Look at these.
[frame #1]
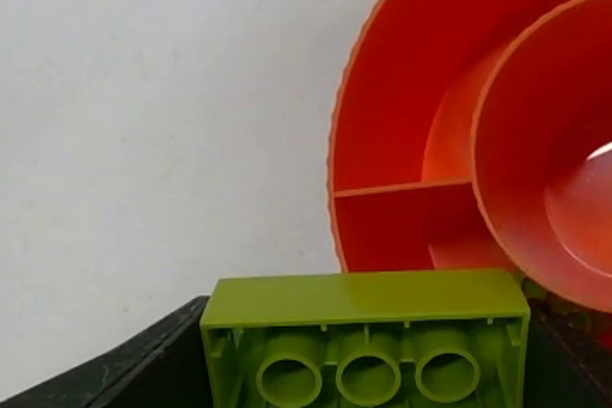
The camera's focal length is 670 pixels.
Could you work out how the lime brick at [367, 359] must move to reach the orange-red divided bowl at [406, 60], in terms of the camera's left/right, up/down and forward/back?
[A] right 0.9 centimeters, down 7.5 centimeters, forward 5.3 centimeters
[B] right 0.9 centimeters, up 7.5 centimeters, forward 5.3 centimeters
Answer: B
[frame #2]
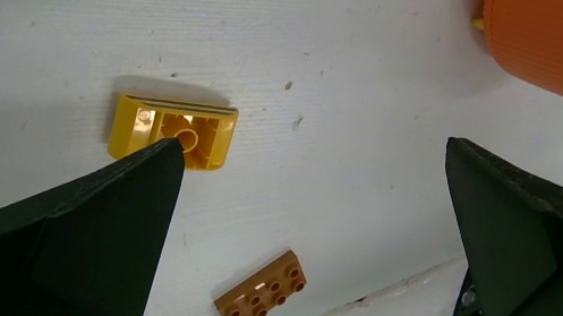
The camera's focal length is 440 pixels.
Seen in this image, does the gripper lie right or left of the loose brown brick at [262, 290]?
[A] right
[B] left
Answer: A
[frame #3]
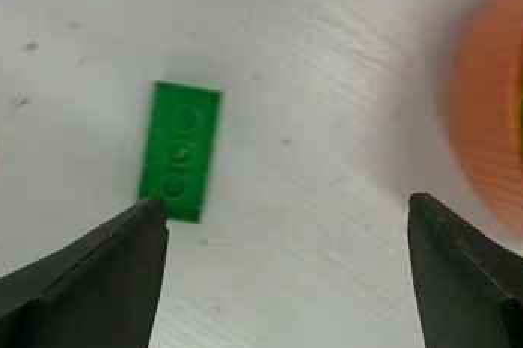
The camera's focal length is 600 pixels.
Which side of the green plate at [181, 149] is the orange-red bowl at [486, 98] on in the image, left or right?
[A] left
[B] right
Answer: B
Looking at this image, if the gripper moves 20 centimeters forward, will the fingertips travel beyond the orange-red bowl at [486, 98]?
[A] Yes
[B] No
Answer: A
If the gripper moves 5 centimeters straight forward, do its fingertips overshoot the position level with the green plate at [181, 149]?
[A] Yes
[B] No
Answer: B
